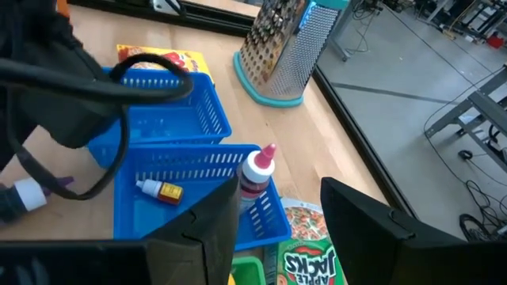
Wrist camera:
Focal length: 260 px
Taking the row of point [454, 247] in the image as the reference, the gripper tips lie above it.
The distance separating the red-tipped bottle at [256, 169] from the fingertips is 11.4 cm.
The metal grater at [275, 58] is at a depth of 40.3 cm.
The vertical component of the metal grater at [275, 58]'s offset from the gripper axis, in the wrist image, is 3.9 cm up.
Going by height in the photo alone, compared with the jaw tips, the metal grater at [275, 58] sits higher.
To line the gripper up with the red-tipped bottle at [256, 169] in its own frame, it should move 1.0 cm left and 4.4 cm down.
